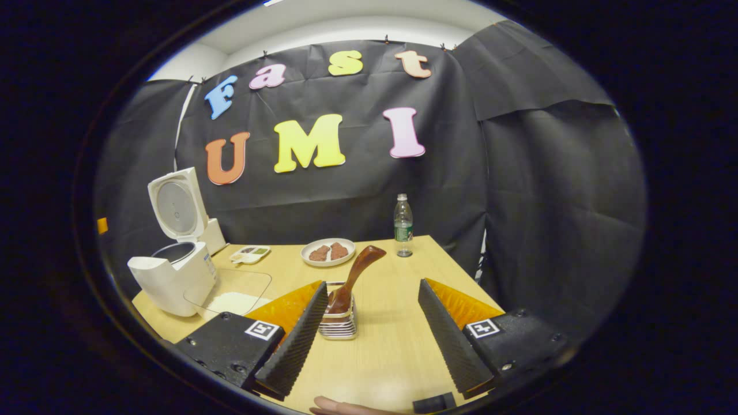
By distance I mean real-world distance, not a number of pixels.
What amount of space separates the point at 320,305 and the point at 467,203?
93.3 cm

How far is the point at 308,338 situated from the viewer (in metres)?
0.08

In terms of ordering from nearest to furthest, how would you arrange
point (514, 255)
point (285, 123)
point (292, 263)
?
1. point (292, 263)
2. point (514, 255)
3. point (285, 123)

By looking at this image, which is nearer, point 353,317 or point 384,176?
point 353,317

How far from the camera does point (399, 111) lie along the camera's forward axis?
0.76 m

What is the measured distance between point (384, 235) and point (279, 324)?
0.82 m

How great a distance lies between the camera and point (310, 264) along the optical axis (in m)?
0.56

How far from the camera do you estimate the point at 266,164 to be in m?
0.77

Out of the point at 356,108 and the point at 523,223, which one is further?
the point at 356,108

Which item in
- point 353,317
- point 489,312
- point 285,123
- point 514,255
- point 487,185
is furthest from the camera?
point 487,185

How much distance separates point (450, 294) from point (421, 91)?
1.01m

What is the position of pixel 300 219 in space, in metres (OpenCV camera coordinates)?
(-0.327, 0.044, 0.832)

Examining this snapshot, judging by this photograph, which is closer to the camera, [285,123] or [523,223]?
[523,223]

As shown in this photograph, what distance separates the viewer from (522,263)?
598 mm

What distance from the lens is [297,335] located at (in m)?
0.07

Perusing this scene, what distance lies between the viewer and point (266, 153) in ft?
2.50

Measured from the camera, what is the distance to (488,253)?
0.86 meters

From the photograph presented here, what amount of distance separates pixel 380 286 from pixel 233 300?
1.341 feet

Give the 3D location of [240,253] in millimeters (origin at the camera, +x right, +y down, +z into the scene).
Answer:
(-560, 203, 634)

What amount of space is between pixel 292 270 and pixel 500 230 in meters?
0.94

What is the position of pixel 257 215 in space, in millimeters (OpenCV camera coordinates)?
(-559, 23, 798)

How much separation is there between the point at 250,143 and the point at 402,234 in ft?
2.84

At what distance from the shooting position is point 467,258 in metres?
0.94
